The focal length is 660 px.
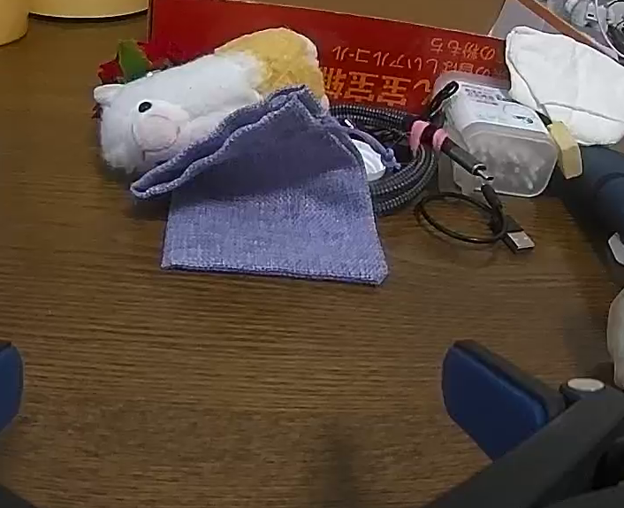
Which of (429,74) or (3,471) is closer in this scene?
(3,471)

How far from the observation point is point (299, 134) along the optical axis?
0.929ft

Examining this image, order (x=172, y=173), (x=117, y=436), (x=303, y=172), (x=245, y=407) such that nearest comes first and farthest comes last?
1. (x=117, y=436)
2. (x=245, y=407)
3. (x=172, y=173)
4. (x=303, y=172)

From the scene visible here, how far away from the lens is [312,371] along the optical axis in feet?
0.798

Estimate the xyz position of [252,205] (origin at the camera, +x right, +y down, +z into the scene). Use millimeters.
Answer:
(-28, -23, 314)

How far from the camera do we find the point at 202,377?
0.232 m

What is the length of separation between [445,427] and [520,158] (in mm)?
197

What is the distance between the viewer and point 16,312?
0.238 metres

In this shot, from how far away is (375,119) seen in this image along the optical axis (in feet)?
1.234

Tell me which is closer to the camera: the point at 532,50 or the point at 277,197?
the point at 277,197

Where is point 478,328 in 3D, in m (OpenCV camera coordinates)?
(0.072, 0.033, 0.277)

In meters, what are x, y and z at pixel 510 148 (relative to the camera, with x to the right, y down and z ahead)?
(0.116, -0.059, 0.368)

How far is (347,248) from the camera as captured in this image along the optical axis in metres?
0.299

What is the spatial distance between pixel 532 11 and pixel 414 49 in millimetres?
224

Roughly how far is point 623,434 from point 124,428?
0.160 meters

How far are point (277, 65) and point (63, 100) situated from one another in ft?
0.545

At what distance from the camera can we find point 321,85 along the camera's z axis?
33.3 cm

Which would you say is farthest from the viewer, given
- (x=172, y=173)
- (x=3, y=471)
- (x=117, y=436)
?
(x=172, y=173)

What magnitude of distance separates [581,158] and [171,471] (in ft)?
0.977

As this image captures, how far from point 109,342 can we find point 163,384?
0.028 meters

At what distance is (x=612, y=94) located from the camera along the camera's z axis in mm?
409

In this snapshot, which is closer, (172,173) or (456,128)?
(172,173)

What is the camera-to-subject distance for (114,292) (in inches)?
10.18
